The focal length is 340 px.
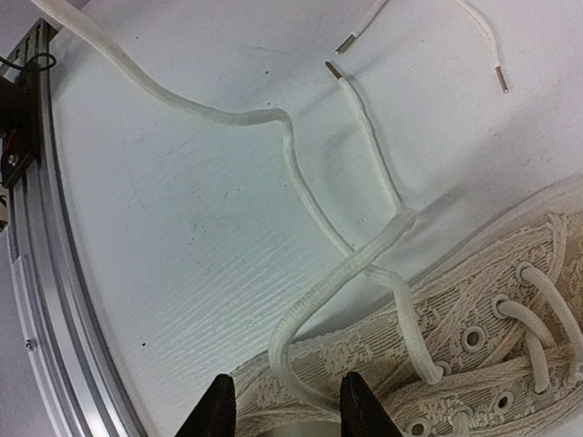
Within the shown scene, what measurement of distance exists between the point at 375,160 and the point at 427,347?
0.362 ft

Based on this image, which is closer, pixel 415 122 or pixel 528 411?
pixel 528 411

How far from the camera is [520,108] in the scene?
159mm

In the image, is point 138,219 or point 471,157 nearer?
point 471,157

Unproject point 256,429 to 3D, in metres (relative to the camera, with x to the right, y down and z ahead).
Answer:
(-0.011, 0.068, 0.095)

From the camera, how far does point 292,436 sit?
9.4 centimetres

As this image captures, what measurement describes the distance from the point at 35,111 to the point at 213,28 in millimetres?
236

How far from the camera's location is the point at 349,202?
179 millimetres

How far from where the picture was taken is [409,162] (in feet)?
0.571

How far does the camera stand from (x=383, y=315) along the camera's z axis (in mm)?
110

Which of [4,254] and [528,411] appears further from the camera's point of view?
[4,254]

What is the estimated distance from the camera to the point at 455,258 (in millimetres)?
117

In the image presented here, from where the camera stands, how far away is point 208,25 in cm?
25.5

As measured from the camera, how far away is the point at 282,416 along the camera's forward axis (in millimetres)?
96

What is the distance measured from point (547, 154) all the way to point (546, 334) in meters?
0.109

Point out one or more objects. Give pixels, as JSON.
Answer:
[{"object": "held lace", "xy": [179, 97]}, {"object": "free lace", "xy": [371, 146]}]

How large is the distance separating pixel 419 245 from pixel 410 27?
14.7cm

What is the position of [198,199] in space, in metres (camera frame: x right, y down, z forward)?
(-0.059, -0.012, 0.210)
